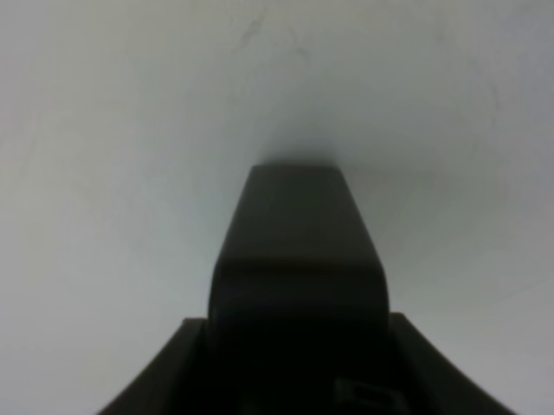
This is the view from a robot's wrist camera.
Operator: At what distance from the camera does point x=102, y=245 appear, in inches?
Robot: 8.3 in
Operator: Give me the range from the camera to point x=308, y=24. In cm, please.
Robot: 18.9 cm
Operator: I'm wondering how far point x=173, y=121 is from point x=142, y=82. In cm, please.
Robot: 1.8 cm
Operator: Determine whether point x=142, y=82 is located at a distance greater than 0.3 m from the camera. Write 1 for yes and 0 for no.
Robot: 0
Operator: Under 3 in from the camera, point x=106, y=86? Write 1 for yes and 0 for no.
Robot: 0
